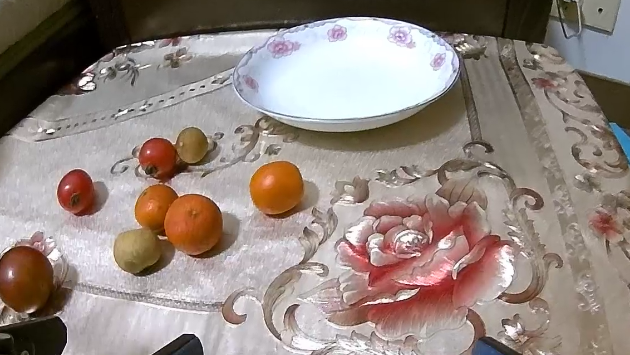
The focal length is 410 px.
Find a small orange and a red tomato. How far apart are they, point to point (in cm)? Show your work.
Small orange: at (276, 184), depth ≈ 23.5 cm
Red tomato: at (75, 191), depth ≈ 24.4 cm
Difference in the image plane ≈ 14.8 cm
Depth difference = 24.4 - 23.5 = 0.9 cm
Distance = √(difference in the image plane² + depth difference²) = √(14.8² + 0.9²) = 14.8 cm
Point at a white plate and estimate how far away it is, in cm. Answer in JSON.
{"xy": [344, 73], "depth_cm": 34.1}
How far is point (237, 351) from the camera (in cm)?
19.4
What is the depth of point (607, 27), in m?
0.647
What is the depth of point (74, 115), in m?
0.344
